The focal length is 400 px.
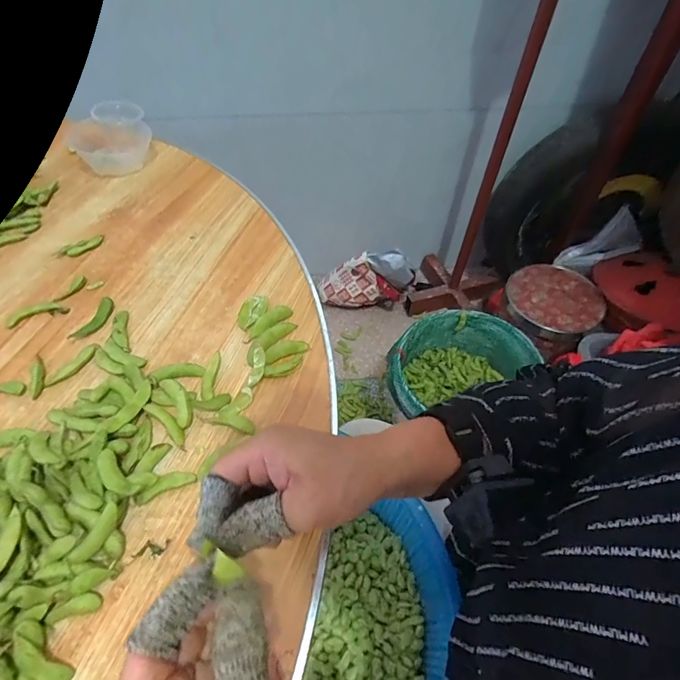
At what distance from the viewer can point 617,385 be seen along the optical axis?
0.272 m

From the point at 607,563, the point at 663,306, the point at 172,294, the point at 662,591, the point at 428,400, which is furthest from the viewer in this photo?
the point at 663,306

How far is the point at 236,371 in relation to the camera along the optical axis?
14.74 inches

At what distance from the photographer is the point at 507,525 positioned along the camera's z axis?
25.2cm

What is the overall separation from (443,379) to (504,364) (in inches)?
6.35

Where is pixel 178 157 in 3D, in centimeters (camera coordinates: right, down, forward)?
(-24.5, -27.7, 60.7)

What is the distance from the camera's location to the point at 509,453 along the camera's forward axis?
277 mm

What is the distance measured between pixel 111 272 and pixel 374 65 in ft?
2.926

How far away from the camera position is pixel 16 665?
9.20 inches

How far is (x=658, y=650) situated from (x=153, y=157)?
0.727 meters

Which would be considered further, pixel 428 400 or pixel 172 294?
pixel 428 400

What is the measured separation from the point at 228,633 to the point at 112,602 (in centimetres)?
14.8

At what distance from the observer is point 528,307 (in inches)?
41.20

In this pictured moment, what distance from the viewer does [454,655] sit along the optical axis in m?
0.291

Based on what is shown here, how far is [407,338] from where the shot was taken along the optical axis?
2.906 feet

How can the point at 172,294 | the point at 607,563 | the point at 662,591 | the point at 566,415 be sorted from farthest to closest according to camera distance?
the point at 172,294 → the point at 566,415 → the point at 607,563 → the point at 662,591

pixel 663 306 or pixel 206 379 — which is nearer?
pixel 206 379

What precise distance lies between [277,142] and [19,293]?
1407 millimetres

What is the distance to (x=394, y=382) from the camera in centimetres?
83.3

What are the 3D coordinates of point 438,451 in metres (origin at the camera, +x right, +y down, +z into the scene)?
(0.063, 0.072, 0.258)

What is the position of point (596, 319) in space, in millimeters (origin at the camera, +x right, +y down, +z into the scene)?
(651, -52, 1015)

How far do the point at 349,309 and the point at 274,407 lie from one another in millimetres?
1063

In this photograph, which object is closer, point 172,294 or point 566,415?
point 566,415
